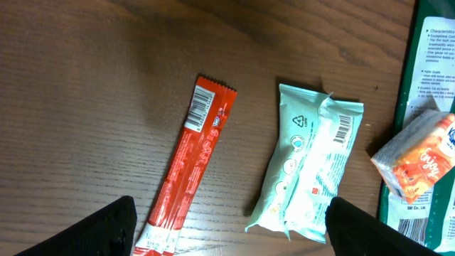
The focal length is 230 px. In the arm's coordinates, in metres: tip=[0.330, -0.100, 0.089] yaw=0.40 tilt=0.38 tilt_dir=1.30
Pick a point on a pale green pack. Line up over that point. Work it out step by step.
Pale green pack: pixel (308, 171)
Going straight down, the gripper lands at: (200, 152)
Offset right in the image ≈ 0.088 m
Offset up in the image ≈ -0.016 m
Image right, in the arm's axes = (cos(yaw), sin(yaw)) = (cos(0.40), sin(0.40)) = (0.921, 0.389)
Image up, in the arm's axes = (-sin(yaw), cos(yaw)) = (-0.389, 0.921)
Move = offset right · image right + offset up · image up = 0.088 · (0.921, 0.389) + (-0.016) · (-0.389, 0.921) = (0.087, 0.019) m
Goal = tip + move = (0.330, -0.100) + (0.087, 0.019) = (0.417, -0.081) m
Distance to move = √(0.087² + 0.019²) = 0.089 m
Already lined up (within 0.02 m)? 0.089 ≥ 0.02, so no
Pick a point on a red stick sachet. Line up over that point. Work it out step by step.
Red stick sachet: pixel (189, 171)
Going straight down, the gripper lands at: (200, 152)
Offset right in the image ≈ -0.008 m
Offset up in the image ≈ -0.015 m
Image right, in the arm's axes = (cos(yaw), sin(yaw)) = (cos(0.40), sin(0.40)) = (0.921, 0.389)
Image up, in the arm's axes = (-sin(yaw), cos(yaw)) = (-0.389, 0.921)
Move = offset right · image right + offset up · image up = -0.008 · (0.921, 0.389) + (-0.015) · (-0.389, 0.921) = (-0.002, -0.017) m
Goal = tip + move = (0.330, -0.100) + (-0.002, -0.017) = (0.328, -0.117) m
Distance to move = √((-0.002)² + (-0.017)²) = 0.017 m
Already lined up (within 0.02 m)? 0.017 < 0.02, so yes
